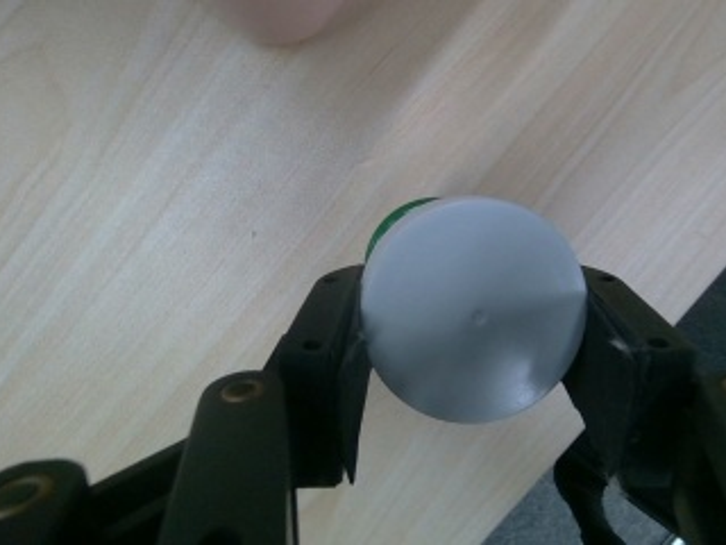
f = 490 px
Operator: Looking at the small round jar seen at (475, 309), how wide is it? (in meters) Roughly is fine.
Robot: Maybe 0.04 m.
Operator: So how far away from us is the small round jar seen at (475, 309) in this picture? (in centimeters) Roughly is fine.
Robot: Estimated at 8 cm.
